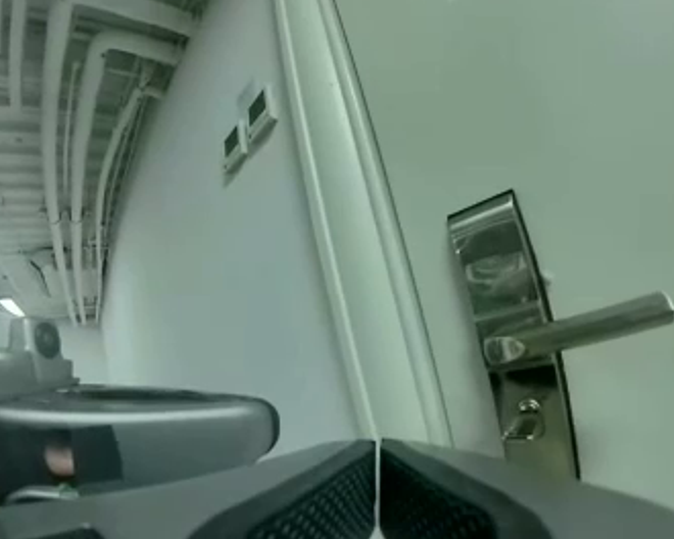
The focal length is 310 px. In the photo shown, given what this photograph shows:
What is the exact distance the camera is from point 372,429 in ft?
1.11

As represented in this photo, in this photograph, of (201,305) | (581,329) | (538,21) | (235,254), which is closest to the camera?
(581,329)

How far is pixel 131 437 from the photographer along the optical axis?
3.33 inches

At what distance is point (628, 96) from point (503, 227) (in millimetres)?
156

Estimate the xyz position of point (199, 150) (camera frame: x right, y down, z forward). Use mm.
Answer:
(-381, -327, 804)

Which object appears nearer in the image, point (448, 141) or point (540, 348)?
point (540, 348)

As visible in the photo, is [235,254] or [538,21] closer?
[538,21]

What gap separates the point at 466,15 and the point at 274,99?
1.184ft

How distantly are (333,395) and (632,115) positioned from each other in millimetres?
461

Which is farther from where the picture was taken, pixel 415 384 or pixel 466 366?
pixel 415 384

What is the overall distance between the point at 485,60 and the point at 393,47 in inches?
5.08

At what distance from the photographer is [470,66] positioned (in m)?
0.27

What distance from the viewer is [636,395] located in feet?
0.54

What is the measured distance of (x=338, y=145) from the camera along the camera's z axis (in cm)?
38.8

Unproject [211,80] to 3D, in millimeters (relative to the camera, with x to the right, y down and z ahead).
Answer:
(-358, -523, 777)

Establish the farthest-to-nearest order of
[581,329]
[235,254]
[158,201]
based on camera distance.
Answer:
1. [158,201]
2. [235,254]
3. [581,329]

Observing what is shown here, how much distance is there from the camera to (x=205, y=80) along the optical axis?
81.2cm

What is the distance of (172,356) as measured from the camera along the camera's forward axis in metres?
1.04

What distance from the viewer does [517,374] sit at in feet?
0.76

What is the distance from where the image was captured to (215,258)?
70.8 centimetres

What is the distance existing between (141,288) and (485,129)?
1.60 meters

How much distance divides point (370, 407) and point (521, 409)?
0.570ft

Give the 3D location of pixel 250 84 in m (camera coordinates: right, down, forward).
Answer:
(-0.189, -0.387, 0.601)
